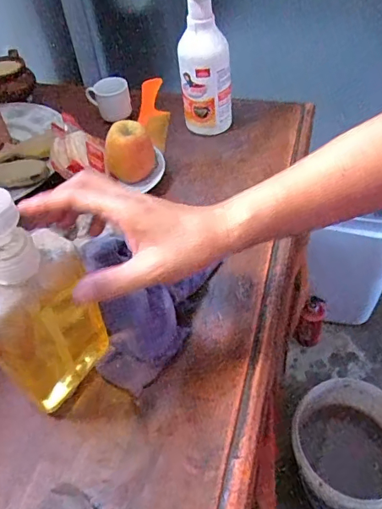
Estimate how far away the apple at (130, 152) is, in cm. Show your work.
Opposite edges: (129, 119), (129, 185)
Actual size ≈ 8.3 cm
Apparent size = 185 − 119 = 66 px
Focal length ≈ 480 px
Distance = focal length × actual size / apparent size = 480 × 8.3 / 66 = 60.4 cm
